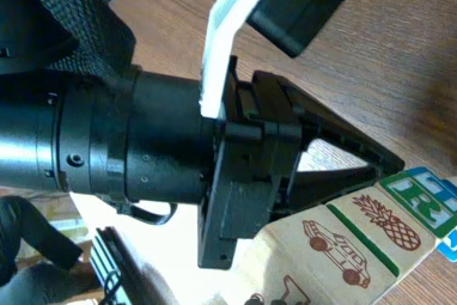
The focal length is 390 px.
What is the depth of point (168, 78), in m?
0.16
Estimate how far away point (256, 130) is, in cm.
13.0
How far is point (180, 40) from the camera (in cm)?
40.2
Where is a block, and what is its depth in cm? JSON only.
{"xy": [404, 242], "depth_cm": 12.4}
